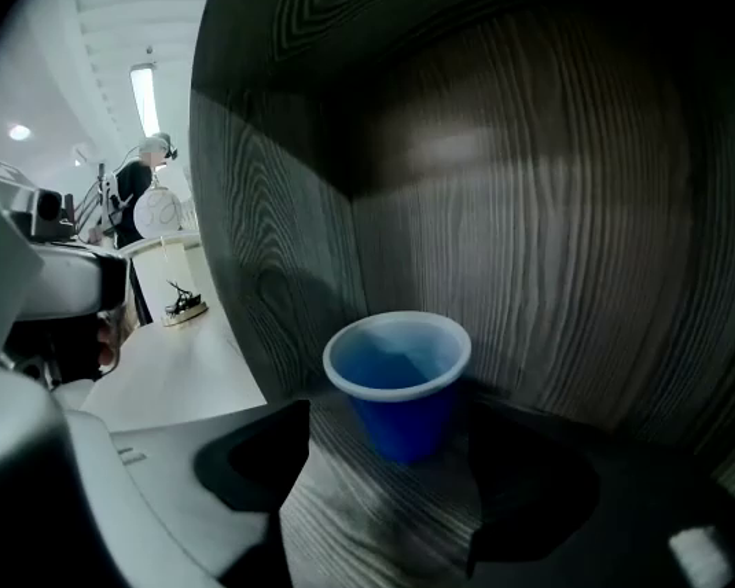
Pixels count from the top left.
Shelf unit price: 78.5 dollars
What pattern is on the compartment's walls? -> Wavy wood grain
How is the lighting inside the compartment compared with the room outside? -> Much darker inside
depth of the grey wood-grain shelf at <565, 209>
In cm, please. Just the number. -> 7.6
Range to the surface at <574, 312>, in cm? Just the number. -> 8.5
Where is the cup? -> The cup is on the floor of the wooden compartment, between the gripper's jaws.
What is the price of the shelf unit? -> 78.5 dollars
